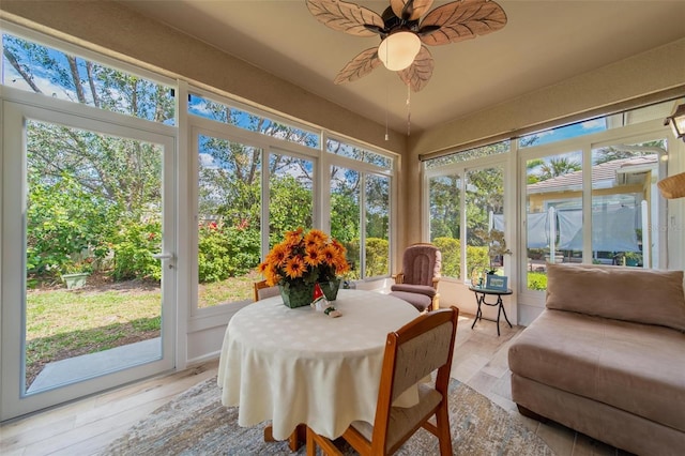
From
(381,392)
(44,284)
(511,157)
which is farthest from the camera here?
(511,157)

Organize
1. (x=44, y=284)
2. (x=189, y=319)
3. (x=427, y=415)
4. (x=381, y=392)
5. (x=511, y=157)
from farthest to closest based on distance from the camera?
(x=511, y=157)
(x=189, y=319)
(x=44, y=284)
(x=427, y=415)
(x=381, y=392)

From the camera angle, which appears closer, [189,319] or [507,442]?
[507,442]

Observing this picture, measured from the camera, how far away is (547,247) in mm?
3018

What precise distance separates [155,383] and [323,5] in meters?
2.85

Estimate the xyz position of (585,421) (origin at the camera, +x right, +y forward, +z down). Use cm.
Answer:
(138, 142, 110)

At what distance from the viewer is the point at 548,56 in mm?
2352

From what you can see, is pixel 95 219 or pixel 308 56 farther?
pixel 308 56

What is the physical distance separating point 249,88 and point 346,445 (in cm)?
300

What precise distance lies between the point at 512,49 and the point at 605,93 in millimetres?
1163

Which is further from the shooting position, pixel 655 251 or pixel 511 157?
pixel 511 157

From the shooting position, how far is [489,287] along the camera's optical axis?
3.07 meters

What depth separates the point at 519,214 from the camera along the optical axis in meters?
3.19

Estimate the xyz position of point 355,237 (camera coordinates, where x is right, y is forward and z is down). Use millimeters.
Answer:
(200, 3742, 136)

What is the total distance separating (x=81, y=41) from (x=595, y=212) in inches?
189

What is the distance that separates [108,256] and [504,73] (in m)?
4.01

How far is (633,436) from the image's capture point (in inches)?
50.8

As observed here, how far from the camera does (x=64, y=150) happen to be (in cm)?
178

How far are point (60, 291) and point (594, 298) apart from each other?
4088mm

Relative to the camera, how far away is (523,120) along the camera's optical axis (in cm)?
304

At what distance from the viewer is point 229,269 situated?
2.51 metres

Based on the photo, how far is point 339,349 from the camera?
3.16ft

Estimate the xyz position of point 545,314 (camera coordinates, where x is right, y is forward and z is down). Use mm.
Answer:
(1752, 2160, 744)
